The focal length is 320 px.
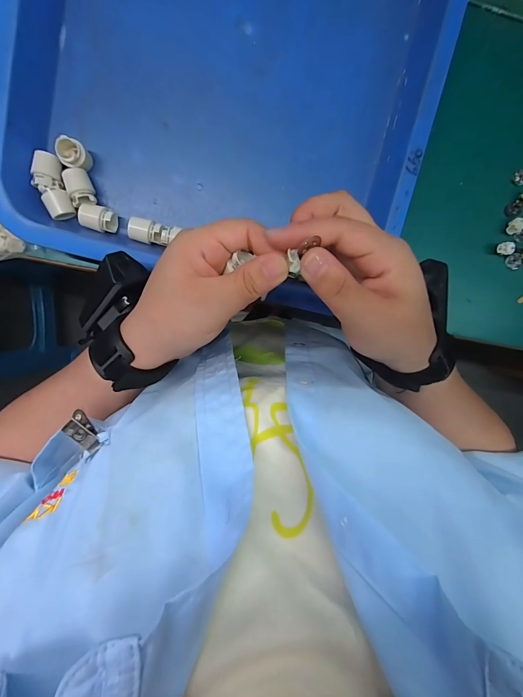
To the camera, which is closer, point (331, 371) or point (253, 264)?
point (253, 264)

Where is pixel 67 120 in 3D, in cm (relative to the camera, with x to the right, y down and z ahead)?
(-16.9, -19.8, 27.3)

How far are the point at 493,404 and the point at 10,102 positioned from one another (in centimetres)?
193.8

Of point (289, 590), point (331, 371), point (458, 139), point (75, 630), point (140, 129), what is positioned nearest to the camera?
point (75, 630)

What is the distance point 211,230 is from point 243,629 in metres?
0.201

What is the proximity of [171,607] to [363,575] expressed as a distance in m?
0.087

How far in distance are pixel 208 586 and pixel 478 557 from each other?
0.133 meters

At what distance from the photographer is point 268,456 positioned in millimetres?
192

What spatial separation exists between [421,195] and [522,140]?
105 mm

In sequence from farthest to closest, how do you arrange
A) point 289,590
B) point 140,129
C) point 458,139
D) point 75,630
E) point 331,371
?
point 458,139
point 140,129
point 331,371
point 289,590
point 75,630

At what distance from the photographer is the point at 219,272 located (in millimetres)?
195

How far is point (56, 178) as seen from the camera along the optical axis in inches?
10.42

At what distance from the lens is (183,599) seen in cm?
11.7

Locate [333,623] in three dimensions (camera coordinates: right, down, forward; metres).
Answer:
(0.033, 0.126, 0.146)

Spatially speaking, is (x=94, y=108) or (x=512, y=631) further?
(x=94, y=108)

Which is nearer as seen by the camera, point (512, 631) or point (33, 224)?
point (512, 631)

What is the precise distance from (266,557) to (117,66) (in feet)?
1.265

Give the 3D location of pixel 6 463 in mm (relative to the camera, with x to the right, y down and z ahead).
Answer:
(-191, 86, 240)

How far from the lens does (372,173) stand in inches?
11.78

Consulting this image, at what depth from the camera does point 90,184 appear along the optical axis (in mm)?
271

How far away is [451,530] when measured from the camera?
0.543 feet

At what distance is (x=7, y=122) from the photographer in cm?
23.8

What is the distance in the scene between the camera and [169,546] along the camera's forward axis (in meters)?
0.152
